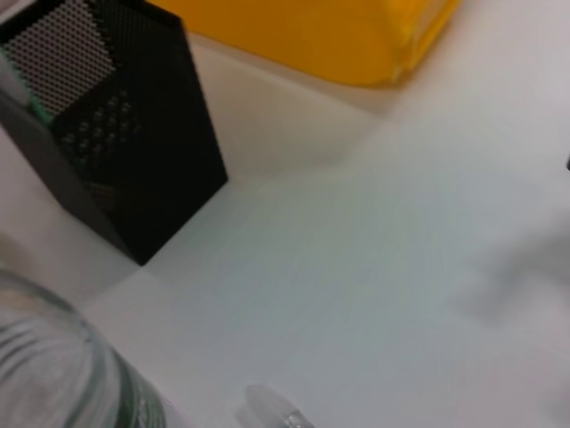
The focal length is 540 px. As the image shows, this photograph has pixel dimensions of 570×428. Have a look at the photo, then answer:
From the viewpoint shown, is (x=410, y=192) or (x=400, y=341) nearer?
(x=400, y=341)

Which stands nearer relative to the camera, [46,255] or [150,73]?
[150,73]

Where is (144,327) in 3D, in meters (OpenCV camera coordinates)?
(-0.066, 0.055, 0.270)

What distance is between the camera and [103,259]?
295 mm

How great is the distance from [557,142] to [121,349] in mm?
258

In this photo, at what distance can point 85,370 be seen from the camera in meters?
0.15

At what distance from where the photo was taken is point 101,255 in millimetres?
296

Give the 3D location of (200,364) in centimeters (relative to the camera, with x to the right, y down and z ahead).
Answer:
(-3.7, 7.0, 25.7)

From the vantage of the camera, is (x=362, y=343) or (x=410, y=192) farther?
(x=410, y=192)

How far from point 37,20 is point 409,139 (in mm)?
203

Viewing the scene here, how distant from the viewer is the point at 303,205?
301 mm

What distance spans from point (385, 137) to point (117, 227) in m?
0.16

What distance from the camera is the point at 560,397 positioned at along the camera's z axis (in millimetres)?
232

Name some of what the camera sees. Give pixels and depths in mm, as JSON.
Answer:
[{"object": "pen holder", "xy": [134, 152], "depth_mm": 242}, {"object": "yellow can", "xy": [338, 37], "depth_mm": 306}, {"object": "bottle", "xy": [62, 375], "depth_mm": 147}]

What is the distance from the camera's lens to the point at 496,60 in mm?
346

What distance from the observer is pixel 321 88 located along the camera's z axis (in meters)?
0.35

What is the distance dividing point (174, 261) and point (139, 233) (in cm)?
2.6

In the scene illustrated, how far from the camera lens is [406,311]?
0.26 m
